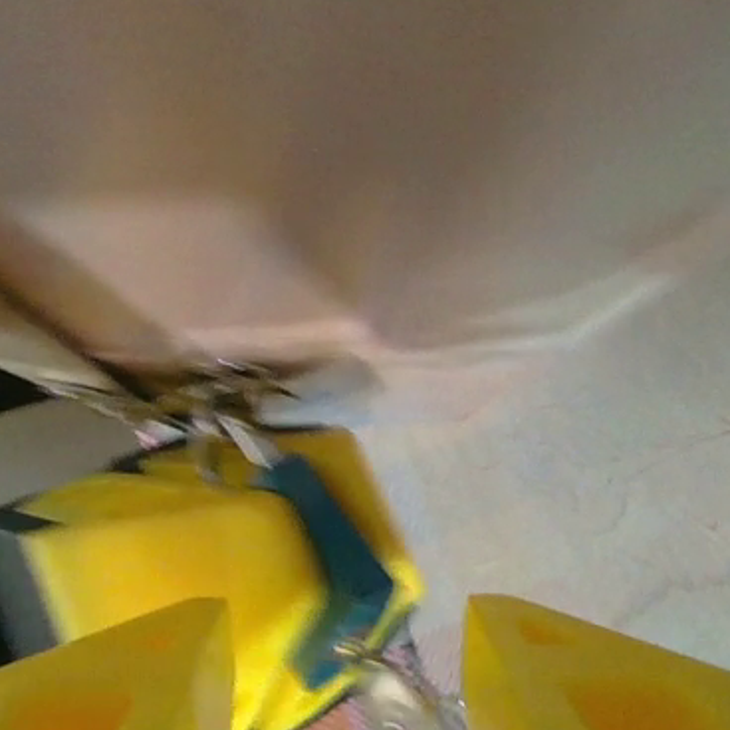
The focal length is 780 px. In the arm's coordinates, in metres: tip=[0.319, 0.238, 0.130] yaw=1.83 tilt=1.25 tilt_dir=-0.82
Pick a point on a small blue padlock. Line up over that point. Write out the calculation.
Small blue padlock: at (338, 558)
Where the gripper would land: right of the image
Offset right in the image ≈ -0.010 m
Offset up in the image ≈ -0.002 m
Image right, in the arm's axes = (cos(yaw), sin(yaw)) = (cos(1.83), sin(1.83)) = (-0.256, 0.967)
Image up, in the arm's axes = (-sin(yaw), cos(yaw)) = (-0.967, -0.256)
Move = offset right * image right + offset up * image up = -0.010 * (-0.256, 0.967) + (-0.002) * (-0.967, -0.256) = (0.004, -0.009) m
Goal = tip + move = (0.319, 0.238) + (0.004, -0.009) = (0.323, 0.229) m
Length of the move = sqrt(0.004^2 + (-0.009)^2) = 0.010 m
Lined up before the move (within 0.02 m)? 0.010 < 0.02, so yes
